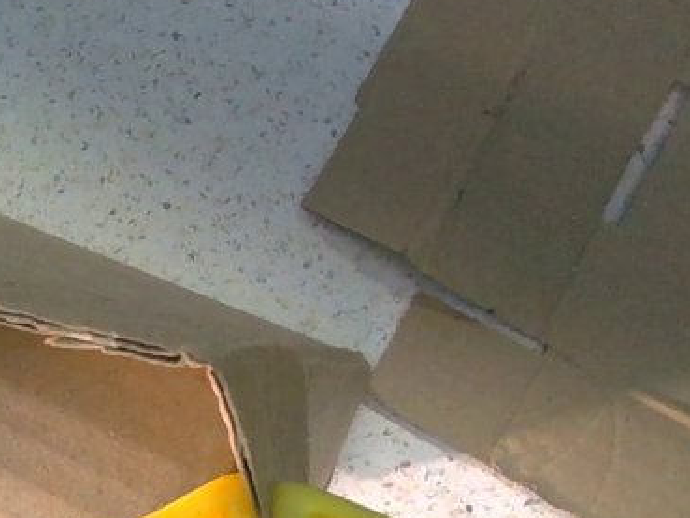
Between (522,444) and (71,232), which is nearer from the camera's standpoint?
(522,444)

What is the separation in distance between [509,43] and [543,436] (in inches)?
5.84

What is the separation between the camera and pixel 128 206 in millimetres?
293

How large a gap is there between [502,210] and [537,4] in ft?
0.28

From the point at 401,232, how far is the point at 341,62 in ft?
0.24

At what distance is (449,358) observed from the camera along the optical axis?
272mm

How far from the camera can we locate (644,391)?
0.872 ft

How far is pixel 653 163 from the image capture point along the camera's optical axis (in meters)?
0.28

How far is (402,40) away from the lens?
0.30 metres

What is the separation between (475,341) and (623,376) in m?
0.05

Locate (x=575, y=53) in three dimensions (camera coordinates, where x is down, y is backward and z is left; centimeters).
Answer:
(-7.9, -29.0, -8.7)

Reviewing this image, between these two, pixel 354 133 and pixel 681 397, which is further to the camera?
pixel 354 133

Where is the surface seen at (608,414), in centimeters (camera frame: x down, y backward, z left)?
(5.4, -26.5, -9.0)

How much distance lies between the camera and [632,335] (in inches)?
10.62

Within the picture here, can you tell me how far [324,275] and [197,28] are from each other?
120mm

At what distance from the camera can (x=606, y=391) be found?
267 millimetres

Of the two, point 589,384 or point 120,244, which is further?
point 120,244

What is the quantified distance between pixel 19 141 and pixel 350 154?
14.3cm

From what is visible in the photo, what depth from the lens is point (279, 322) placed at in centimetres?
27.9

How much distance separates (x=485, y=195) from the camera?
282mm

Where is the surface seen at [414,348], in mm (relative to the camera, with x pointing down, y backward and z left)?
(33, -273, -25)
